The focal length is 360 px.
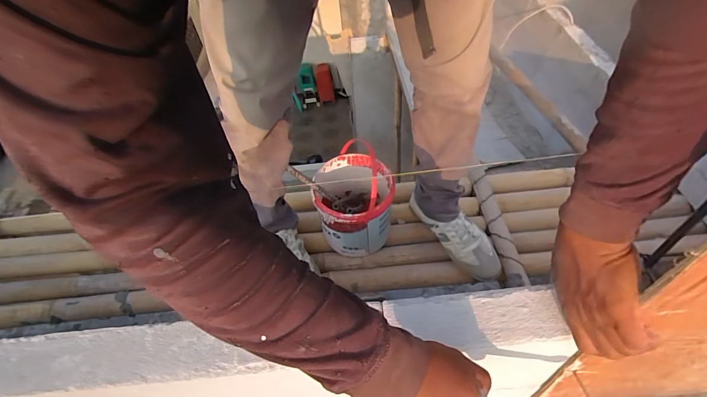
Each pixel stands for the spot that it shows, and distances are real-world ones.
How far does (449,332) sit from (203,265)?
0.331 metres

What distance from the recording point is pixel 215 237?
0.251 m

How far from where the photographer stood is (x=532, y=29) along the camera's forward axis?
1.812 meters

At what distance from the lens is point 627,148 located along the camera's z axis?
289mm

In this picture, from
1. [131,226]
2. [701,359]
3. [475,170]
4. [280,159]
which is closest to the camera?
[131,226]

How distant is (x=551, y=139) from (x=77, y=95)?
82.30 inches

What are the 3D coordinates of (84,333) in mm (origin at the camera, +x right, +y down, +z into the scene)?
(-350, 176, 472)

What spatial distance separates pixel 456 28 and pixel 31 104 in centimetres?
53.1

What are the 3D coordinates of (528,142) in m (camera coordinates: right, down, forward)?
(0.934, -0.300, 1.937)

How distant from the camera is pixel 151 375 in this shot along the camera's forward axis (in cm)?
43.0

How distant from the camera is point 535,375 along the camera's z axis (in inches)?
21.67

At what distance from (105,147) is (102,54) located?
49 millimetres

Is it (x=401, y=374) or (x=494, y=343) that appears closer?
(x=401, y=374)

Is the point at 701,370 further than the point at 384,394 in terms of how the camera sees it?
Yes

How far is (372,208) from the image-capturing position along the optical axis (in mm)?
735

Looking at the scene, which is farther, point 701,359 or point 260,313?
point 701,359

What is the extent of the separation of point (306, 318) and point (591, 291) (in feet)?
0.930

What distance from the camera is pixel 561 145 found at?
1863mm

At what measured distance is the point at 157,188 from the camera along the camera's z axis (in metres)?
0.236

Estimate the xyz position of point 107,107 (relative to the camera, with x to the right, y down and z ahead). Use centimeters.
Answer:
(-13.8, -5.1, 20.3)

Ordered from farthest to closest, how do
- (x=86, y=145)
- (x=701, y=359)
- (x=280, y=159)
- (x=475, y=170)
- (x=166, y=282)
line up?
(x=475, y=170) → (x=280, y=159) → (x=701, y=359) → (x=166, y=282) → (x=86, y=145)

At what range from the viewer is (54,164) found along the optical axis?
0.698 ft

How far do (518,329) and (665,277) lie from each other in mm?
169
